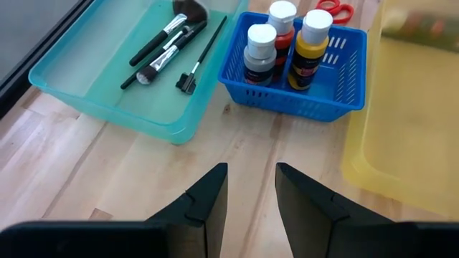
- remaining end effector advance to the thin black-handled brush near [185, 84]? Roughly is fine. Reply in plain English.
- Measured along the approach axis, the fingertips are short of the thin black-handled brush near [185, 84] by 8 in.
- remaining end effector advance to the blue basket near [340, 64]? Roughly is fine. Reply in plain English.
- Measured along the approach axis, the fingertips are short of the blue basket near [340, 64] by 9 in.
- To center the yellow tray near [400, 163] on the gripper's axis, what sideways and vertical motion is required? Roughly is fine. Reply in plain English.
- In the gripper frame, pointing the fingers straight at the yellow tray near [400, 163] calls for a shift of 7 in to the right and 3 in down.
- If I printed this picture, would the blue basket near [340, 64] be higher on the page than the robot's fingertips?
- Yes.
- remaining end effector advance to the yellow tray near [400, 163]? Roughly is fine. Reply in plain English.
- Measured along the approach axis, the fingertips are short of the yellow tray near [400, 163] by 5 in.
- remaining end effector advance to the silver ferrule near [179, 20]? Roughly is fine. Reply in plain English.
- Measured along the approach axis, the fingertips are short of the silver ferrule near [179, 20] by 12 in.
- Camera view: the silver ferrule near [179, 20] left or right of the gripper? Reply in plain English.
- Measured against the claw, the silver ferrule near [179, 20] lies left.
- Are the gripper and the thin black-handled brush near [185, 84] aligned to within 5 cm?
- no
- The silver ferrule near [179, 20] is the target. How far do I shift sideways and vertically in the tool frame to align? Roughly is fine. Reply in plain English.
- In the gripper's own frame, pointing the fingers straight at the silver ferrule near [179, 20] calls for a shift of 4 in to the left and 4 in up.
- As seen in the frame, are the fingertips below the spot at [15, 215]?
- No.
